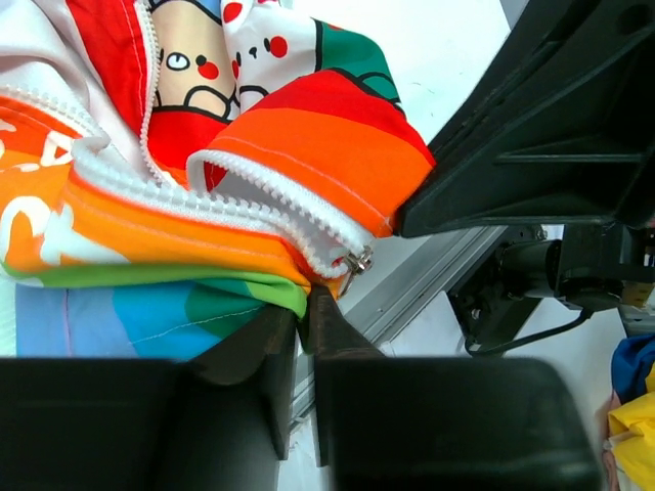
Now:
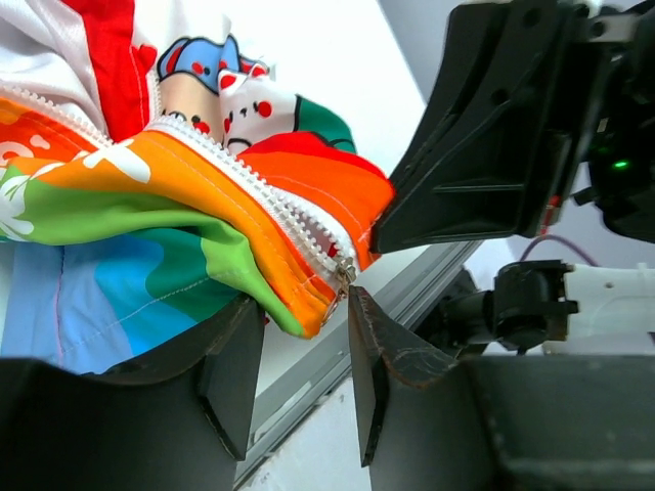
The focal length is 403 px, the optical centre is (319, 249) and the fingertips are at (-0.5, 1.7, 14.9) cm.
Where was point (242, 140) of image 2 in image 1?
[254, 88]
